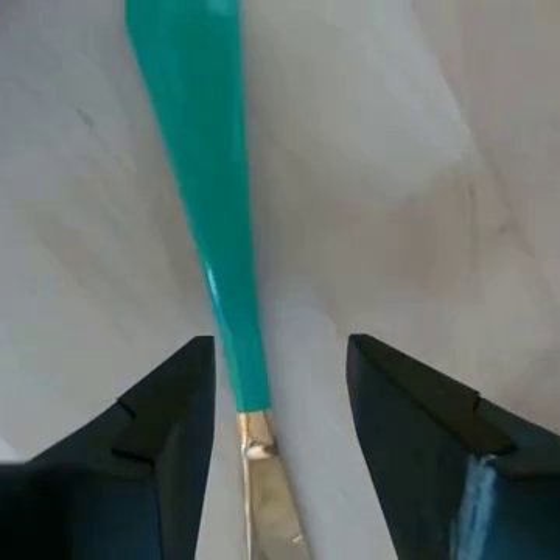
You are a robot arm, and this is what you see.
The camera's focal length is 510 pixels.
Query: how much up/down does the arm need to go, in the tool frame, to face the green-handled utensil at pixel column 182, row 30 straight on
I need it in cm. Spell it out.
Result: Up seven centimetres
Query: In this picture, the green-handled utensil at pixel column 182, row 30 is left of the gripper or right?
Result: Left
